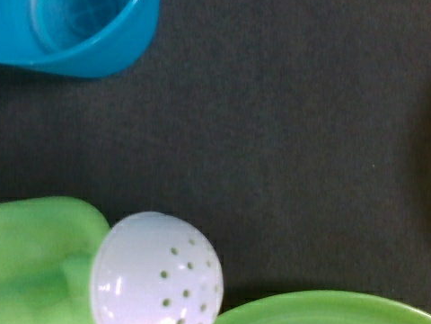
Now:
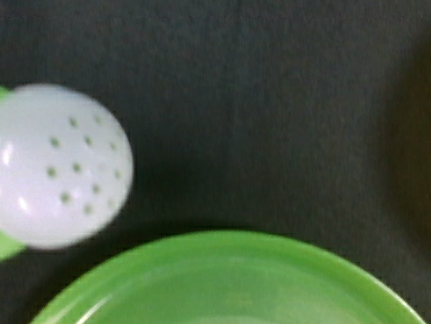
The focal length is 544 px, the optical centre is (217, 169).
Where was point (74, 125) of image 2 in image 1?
[176, 254]
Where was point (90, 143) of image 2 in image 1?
[191, 267]
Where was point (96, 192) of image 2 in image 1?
[203, 310]
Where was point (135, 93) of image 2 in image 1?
[175, 170]
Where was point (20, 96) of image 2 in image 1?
[121, 233]
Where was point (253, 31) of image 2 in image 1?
[277, 97]
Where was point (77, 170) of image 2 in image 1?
[186, 295]
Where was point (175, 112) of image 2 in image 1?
[216, 183]
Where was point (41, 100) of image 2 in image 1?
[141, 233]
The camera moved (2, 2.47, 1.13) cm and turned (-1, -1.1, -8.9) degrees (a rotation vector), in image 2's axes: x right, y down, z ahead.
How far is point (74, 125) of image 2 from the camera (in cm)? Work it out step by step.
In image 1: (176, 254)
Lens distortion: small
With the camera's turn undone = (176, 254) rotated by (1, 1.1, 8.9) degrees = (175, 238)
Disparity in y = 238 - 125 = 113 px
Pixels from centre = 238 - 169 = 69 px
Depth = (focal length * move down - pixels from centre * move ahead) / disparity = (544 * 2.47 - 69 * 1.13) / 113 = (1343.68 - 77.97) / 113 = 1265.71 / 113 = 11.2 cm
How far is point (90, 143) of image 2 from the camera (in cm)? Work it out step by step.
In image 1: (191, 267)
Lens distortion: small
With the camera's turn undone = (191, 267) rotated by (1, 1.1, 8.9) degrees = (187, 253)
Disparity in y = 253 - 143 = 110 px
Pixels from centre = 253 - 169 = 84 px
Depth = (focal length * move down - pixels from centre * move ahead) / disparity = (544 * 2.47 - 84 * 1.13) / 110 = (1343.68 - 94.92) / 110 = 1248.76 / 110 = 11.4 cm
